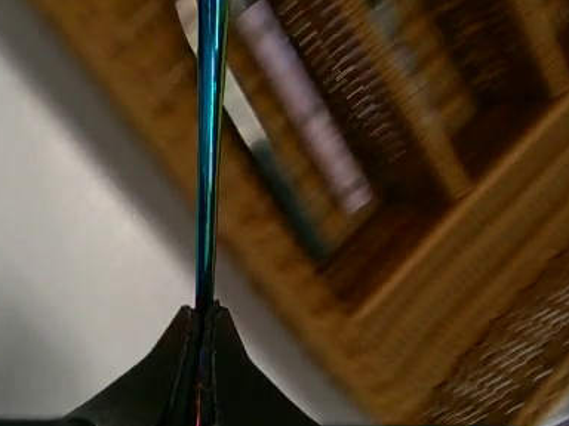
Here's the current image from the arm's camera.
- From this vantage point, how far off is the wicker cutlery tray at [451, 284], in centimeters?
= 35.6
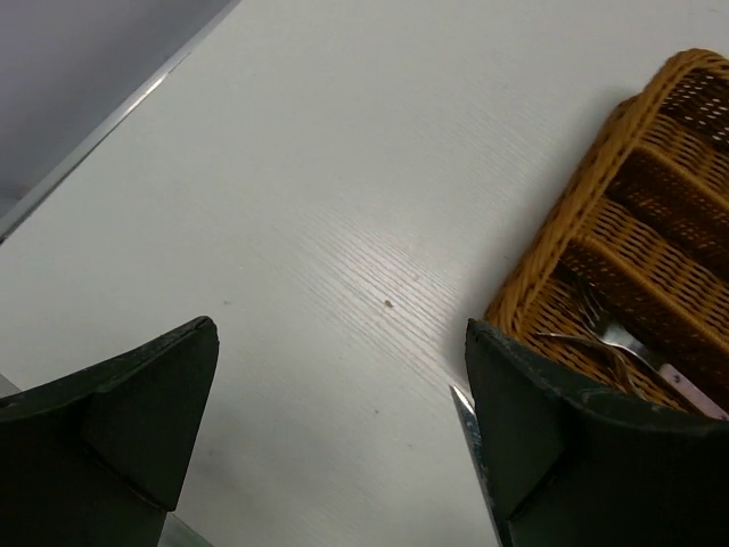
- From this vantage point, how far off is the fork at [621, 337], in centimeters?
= 33.3
